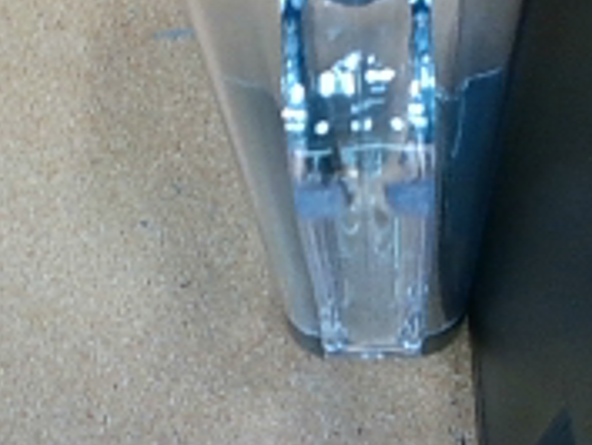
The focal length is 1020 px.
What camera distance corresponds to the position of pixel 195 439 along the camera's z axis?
433mm

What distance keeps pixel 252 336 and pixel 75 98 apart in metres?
0.152

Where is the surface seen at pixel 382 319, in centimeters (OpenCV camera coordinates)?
(2.2, 2.4, 25.4)

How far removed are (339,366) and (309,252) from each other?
234mm

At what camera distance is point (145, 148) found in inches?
19.26

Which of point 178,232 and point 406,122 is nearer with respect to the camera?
point 406,122

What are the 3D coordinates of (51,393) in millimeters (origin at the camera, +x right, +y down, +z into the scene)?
(-105, 74, 445)

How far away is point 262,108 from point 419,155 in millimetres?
64

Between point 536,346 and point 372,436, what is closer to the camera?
point 536,346

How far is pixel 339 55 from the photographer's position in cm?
18.5

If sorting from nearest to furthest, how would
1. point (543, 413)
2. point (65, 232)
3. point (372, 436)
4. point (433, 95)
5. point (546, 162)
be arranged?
1. point (433, 95)
2. point (546, 162)
3. point (543, 413)
4. point (372, 436)
5. point (65, 232)

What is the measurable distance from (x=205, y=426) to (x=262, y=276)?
0.071 meters

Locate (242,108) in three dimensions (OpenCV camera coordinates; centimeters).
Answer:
(-1.3, -2.7, 24.5)

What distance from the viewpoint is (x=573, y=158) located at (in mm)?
213

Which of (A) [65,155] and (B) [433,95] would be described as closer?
(B) [433,95]

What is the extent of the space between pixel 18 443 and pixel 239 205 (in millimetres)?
141

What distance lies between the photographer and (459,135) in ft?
0.847

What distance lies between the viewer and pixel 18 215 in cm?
48.0

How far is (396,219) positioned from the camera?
0.646 ft

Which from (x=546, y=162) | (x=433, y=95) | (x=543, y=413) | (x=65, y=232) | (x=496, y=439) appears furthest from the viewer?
(x=65, y=232)

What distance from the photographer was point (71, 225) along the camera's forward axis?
1.560 feet

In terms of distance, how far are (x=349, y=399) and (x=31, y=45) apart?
0.240 meters

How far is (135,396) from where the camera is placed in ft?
1.451
